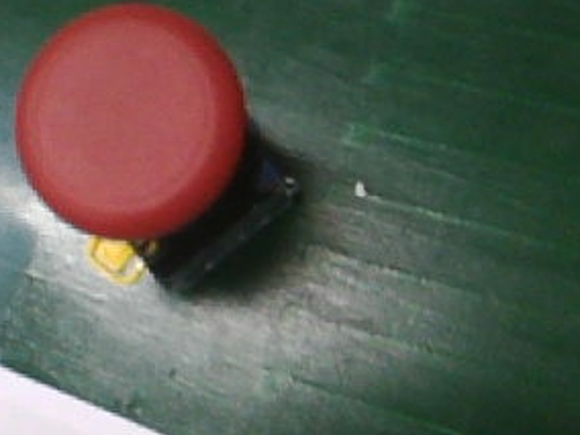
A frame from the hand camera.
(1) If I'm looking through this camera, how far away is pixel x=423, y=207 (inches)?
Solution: About 9.0 in.
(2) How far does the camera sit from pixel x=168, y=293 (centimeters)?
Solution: About 22.9 cm.
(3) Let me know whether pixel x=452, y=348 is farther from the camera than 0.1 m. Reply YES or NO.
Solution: YES.
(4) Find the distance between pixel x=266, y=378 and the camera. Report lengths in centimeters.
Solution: About 22.5 cm.
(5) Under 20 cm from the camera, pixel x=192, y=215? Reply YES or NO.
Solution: YES.
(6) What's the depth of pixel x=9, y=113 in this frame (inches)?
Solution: About 9.4 in.
